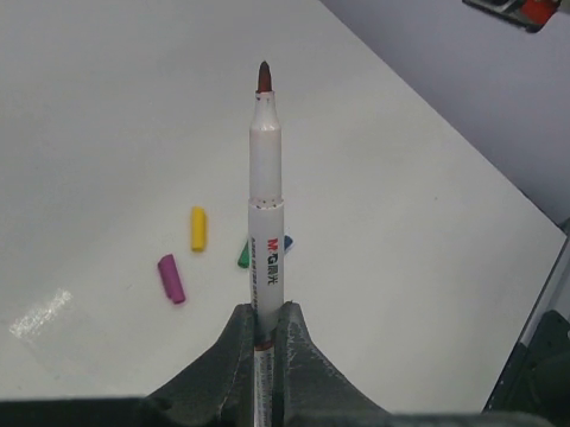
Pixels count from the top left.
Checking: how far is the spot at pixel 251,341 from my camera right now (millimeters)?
109 mm from the camera.
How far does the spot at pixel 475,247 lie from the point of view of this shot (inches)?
Maybe 21.6 in.
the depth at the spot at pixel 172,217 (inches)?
16.5 in.
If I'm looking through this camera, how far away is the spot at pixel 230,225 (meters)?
Estimated at 0.438 m.
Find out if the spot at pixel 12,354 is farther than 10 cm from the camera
Yes
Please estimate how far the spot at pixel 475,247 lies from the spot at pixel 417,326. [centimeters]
I get 15.1 cm.
